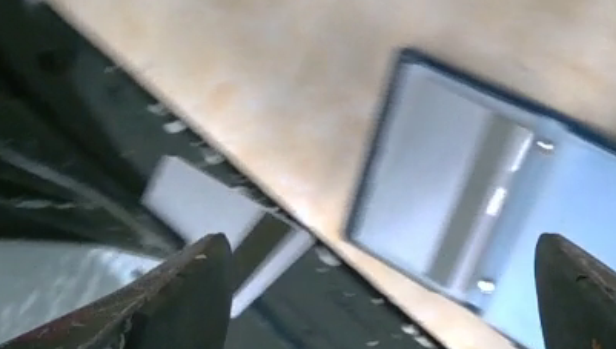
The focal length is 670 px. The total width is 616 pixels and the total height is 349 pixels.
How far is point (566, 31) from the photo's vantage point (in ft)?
0.83

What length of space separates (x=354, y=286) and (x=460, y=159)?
0.10 m

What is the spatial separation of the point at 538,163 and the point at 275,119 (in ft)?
0.49

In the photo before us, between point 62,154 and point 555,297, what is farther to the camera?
point 62,154

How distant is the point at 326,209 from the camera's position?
1.156ft

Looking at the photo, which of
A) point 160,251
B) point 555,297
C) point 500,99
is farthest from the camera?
point 500,99

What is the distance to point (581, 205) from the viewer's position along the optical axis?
0.25m

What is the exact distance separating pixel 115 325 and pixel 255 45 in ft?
0.91

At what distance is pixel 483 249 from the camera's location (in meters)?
0.29

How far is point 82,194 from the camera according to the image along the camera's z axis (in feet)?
0.77

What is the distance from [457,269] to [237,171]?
5.79 inches

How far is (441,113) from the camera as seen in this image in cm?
28.5

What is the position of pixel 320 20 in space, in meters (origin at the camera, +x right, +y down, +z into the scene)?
(0.007, -0.076, 0.329)

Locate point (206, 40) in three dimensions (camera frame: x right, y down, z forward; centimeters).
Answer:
(-5.5, -7.5, 38.0)

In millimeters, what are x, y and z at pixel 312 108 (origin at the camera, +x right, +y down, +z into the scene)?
(3, -34, 344)

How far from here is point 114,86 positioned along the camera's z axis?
1.433ft

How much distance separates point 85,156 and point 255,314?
7.51 inches

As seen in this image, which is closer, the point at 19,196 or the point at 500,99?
the point at 19,196

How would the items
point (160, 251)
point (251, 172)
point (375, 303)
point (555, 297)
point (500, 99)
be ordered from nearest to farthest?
1. point (555, 297)
2. point (160, 251)
3. point (500, 99)
4. point (375, 303)
5. point (251, 172)

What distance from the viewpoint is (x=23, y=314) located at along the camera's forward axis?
0.56 metres

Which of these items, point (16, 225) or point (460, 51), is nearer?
point (16, 225)

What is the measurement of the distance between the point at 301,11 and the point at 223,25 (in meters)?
0.06

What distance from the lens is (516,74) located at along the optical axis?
271mm
